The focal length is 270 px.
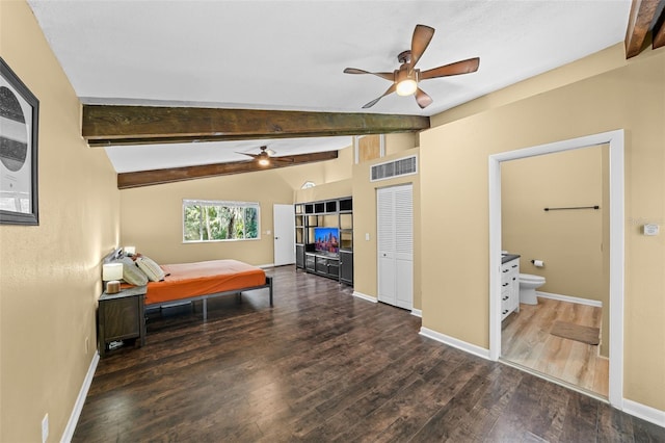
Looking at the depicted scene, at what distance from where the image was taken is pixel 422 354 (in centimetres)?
292

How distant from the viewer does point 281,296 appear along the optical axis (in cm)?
517

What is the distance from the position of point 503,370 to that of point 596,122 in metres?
2.33

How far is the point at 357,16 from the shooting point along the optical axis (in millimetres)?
1635

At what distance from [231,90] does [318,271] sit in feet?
17.6

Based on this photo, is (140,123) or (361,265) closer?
(140,123)

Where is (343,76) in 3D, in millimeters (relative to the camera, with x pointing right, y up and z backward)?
(97, 1287, -2365)

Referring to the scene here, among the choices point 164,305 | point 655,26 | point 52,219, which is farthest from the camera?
point 164,305

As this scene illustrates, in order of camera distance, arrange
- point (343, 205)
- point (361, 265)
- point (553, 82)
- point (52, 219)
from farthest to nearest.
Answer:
point (343, 205) → point (361, 265) → point (553, 82) → point (52, 219)

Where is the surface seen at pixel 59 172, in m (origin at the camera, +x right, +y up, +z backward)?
(-1.78, 0.32, -1.74)

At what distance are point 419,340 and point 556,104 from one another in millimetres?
2797

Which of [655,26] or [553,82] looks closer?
[655,26]

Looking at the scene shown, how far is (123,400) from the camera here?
2.21 m

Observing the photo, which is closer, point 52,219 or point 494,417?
point 52,219

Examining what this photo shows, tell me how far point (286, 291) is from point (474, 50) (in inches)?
193

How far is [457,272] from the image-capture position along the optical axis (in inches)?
121

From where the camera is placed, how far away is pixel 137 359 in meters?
2.89

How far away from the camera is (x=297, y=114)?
313 centimetres

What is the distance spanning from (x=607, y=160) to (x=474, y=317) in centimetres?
222

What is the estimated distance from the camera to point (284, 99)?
271 centimetres

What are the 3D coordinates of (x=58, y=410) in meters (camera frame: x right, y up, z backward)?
(-1.70, -1.17, -1.65)

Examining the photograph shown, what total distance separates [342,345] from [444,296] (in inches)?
53.4

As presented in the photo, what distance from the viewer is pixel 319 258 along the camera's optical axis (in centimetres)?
704
